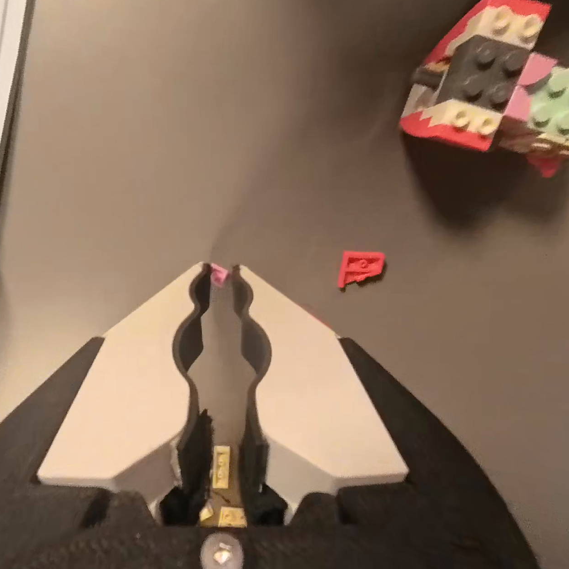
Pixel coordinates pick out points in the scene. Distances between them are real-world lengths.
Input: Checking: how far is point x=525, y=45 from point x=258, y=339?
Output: 107 mm
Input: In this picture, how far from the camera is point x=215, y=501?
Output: 188 mm
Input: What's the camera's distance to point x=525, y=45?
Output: 115 mm
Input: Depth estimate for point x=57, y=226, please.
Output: 140 mm
